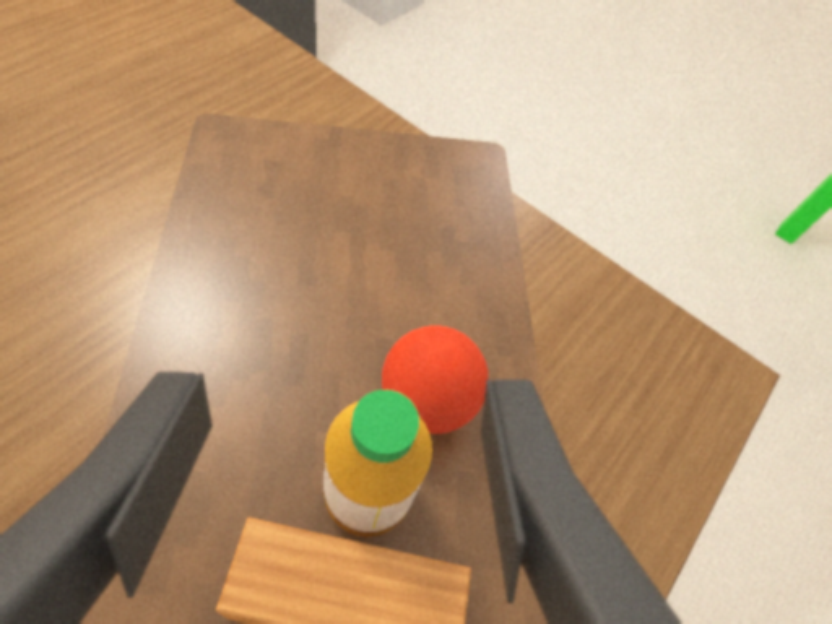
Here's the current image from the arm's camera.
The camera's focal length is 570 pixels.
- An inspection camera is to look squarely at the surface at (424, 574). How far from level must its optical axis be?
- Approx. 90°.
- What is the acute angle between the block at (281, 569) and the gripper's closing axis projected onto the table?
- Approx. 10°.
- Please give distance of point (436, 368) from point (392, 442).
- Approx. 84mm.
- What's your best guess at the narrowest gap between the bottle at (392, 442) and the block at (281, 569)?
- Approx. 12mm.
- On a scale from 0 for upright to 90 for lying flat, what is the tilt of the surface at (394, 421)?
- Approx. 90°.
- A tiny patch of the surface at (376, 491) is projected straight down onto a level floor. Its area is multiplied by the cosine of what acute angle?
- Approx. 59°.
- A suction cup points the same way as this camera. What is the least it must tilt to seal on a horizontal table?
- Approx. 34°.
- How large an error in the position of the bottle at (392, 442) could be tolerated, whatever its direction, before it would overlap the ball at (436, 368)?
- Approx. 12mm.
